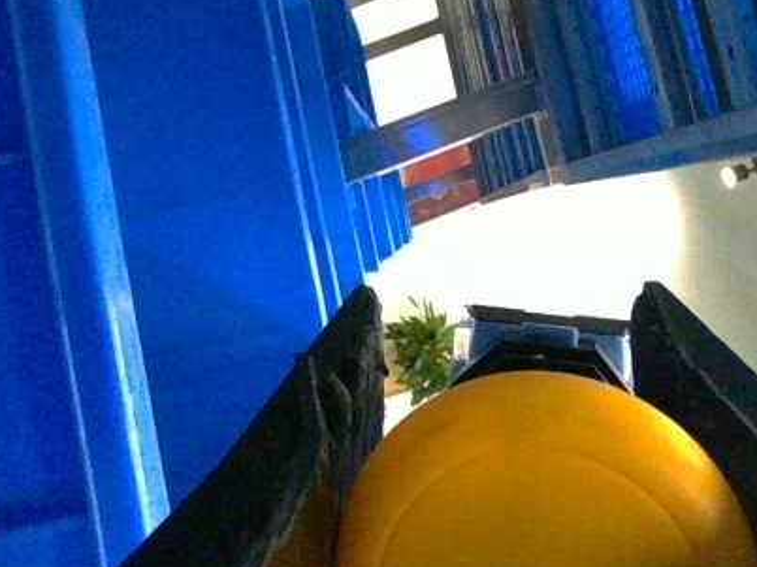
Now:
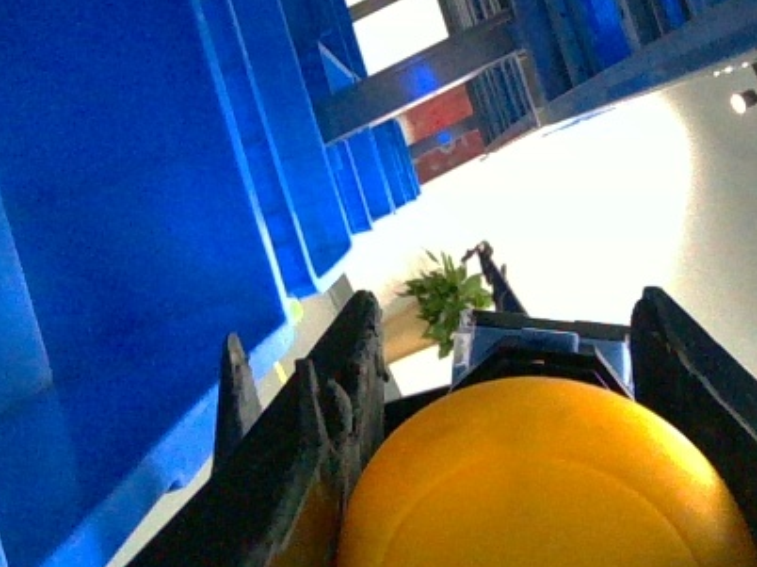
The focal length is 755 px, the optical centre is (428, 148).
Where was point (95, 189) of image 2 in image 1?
[158, 210]
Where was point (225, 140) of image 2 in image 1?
[286, 175]
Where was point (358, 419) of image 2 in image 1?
on the gripper
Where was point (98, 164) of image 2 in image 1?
[164, 187]
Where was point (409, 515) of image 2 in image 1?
moved
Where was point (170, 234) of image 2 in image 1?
[225, 260]
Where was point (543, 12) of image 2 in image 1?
[567, 76]
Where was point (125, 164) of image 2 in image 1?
[189, 189]
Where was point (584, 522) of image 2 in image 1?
moved
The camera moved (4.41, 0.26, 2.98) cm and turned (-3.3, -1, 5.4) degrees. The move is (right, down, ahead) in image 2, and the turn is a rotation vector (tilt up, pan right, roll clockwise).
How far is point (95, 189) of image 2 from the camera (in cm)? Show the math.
Match in image 1: (158, 210)
Lens distortion: small
Corrected for the turn = (158, 210) rotated by (3.3, 1, -5.4) degrees = (179, 190)
Disparity in x = 179 − 95 = 84 px
Pixels from centre = 179 − 428 = -249 px
Depth = (focal length × move right − pixels from centre × move ahead) / disparity = (755 × 4.41 − (-249) × 2.98) / 84 = (3329.55 − (-742.02)) / 84 = 4071.57 / 84 = 48.5 cm
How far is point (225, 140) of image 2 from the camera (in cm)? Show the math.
Match in image 1: (286, 175)
Lens distortion: small
Corrected for the turn = (286, 175) rotated by (3.3, 1, -5.4) degrees = (301, 144)
Disparity in x = 301 − 225 = 76 px
Pixels from centre = 301 − 428 = -127 px
Depth = (focal length × move right − pixels from centre × move ahead) / disparity = (755 × 4.41 − (-127) × 2.98) / 76 = (3329.55 − (-378.46)) / 76 = 3708.01 / 76 = 48.8 cm
